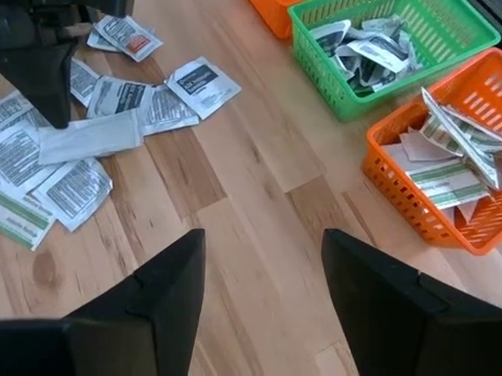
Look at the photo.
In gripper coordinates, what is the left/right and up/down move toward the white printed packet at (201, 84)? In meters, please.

0.043m left / 0.025m up

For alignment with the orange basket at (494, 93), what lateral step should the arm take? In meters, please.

0.215m right

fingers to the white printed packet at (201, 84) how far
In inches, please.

~9.9in

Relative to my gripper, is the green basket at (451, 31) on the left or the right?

right

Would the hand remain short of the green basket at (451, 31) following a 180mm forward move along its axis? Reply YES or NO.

YES

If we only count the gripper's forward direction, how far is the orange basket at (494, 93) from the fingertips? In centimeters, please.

~21.4cm

